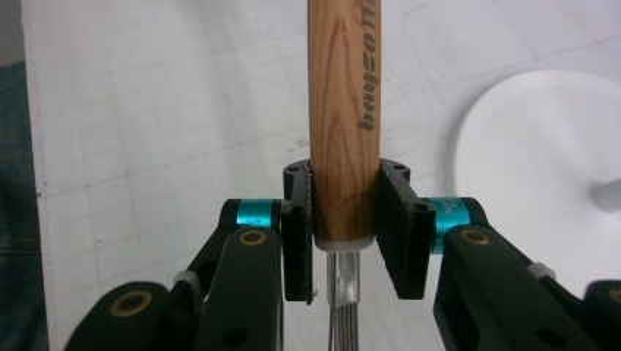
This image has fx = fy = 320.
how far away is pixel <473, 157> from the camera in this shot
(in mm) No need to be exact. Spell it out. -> two hundred eleven millimetres
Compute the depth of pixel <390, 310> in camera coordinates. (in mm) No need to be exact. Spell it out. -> one hundred eighty-three millimetres
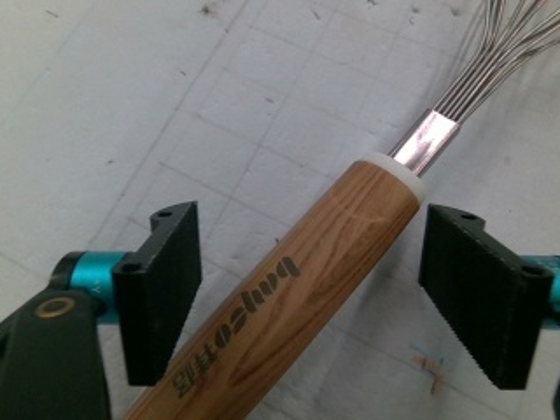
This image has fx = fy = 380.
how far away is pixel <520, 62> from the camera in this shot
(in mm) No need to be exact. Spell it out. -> one hundred thirty millimetres
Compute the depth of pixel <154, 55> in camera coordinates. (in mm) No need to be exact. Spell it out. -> one hundred thirty-two millimetres
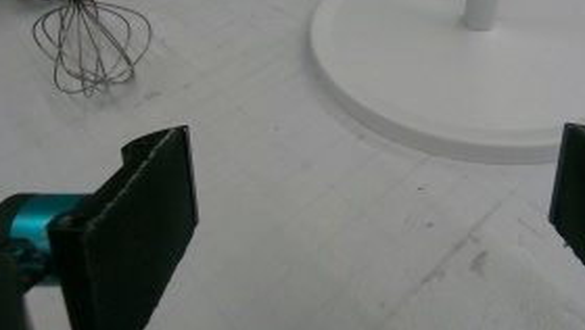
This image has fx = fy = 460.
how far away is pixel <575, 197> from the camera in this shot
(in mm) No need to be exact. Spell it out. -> ninety-one millimetres
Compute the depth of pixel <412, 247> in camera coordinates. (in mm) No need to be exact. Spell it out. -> one hundred eighty-eight millimetres
